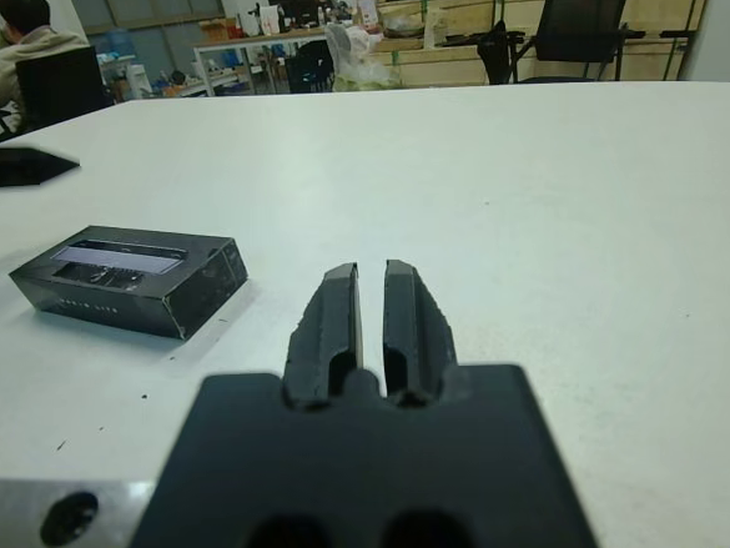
Input: Report the depth value at the spot at (322,102). Round it. Spell it out.
Output: two feet
Input: Do you think the spot at (509,64) or the spot at (343,71) is closer to the camera?
Output: the spot at (509,64)
Input: Is the spot at (64,0) in front of the spot at (461,16), as seen from the camera?
Output: no
Input: Straight-line distance, the spot at (509,64) to the spot at (343,71)? Round it. Spell it out.
Output: three feet
Input: Is it the spot at (356,259) or the spot at (303,170) that's farther from the camera?
Output: the spot at (303,170)
